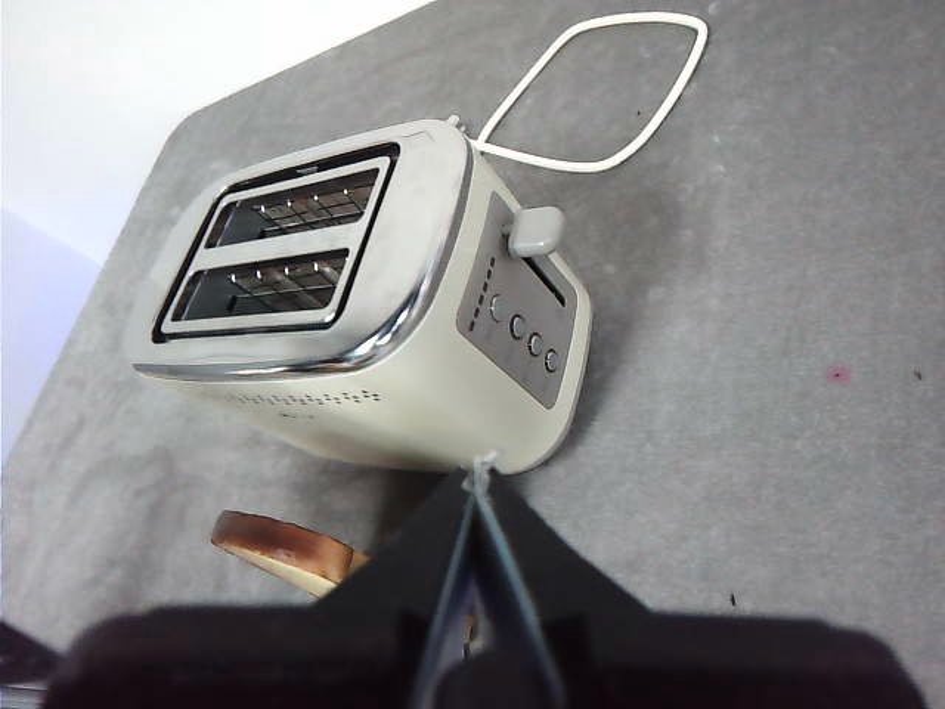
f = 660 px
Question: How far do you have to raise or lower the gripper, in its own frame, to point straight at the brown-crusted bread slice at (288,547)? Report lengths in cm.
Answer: The gripper should go 14.5 cm down.

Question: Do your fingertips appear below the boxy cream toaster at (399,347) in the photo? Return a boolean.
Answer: True.

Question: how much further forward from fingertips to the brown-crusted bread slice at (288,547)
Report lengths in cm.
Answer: Still 16.8 cm.

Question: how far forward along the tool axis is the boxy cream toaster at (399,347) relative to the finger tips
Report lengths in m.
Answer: I'd say 0.167 m.

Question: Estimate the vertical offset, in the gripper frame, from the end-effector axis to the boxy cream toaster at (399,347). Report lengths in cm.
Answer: It's 3.5 cm down.

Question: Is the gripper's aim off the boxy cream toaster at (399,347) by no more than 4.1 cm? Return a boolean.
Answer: False

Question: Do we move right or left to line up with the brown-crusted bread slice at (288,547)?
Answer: Pretty sure it's left.

